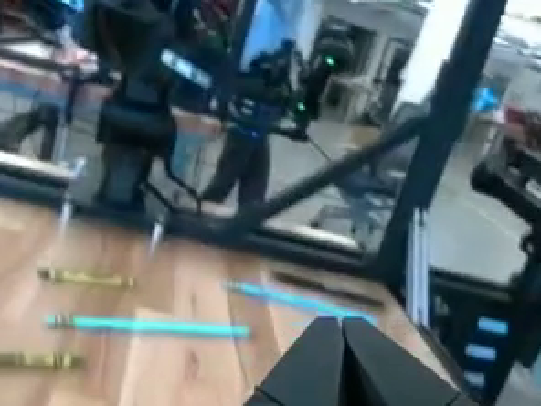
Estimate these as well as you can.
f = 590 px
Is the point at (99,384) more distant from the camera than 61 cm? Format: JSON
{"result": false}

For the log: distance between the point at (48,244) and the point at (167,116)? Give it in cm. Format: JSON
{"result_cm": 19.6}

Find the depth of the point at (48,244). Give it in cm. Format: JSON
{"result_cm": 61.6}

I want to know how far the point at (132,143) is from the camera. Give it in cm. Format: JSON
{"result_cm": 70.1}

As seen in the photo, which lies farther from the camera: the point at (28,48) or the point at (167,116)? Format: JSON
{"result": "point at (28,48)"}

